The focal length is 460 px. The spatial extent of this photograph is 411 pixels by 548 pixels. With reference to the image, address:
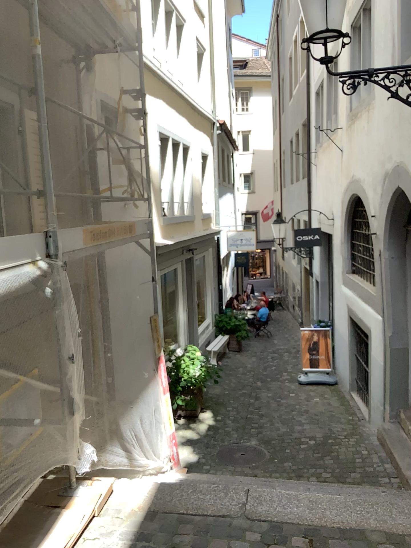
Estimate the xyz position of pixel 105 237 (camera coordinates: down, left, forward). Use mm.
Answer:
(-272, 793, 3564)

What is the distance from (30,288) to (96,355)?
3.75 feet

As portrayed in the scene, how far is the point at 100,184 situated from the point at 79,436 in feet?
5.95

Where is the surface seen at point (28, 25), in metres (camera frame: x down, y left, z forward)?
(-1.32, 0.96, 2.44)

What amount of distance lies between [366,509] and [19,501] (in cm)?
192

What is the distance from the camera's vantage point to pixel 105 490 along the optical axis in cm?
291

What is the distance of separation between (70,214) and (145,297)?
4.85ft

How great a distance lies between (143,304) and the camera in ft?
13.8

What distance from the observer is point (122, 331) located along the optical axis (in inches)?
151

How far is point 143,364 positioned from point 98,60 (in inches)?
100

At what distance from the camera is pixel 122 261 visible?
12.8 feet

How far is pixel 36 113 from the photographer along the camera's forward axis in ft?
8.18

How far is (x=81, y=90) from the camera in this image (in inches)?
124

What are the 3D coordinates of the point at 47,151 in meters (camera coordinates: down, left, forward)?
(-0.69, 0.91, 2.61)

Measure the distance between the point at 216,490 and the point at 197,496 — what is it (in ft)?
0.48

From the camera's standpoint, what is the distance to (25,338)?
232 centimetres

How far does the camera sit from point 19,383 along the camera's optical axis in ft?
7.30

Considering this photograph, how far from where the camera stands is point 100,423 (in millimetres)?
3506
